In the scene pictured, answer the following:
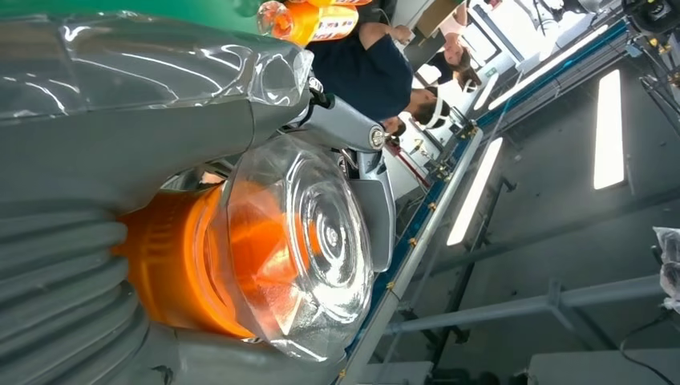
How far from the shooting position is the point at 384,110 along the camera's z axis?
5.473ft

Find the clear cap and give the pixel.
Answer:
(312, 241)
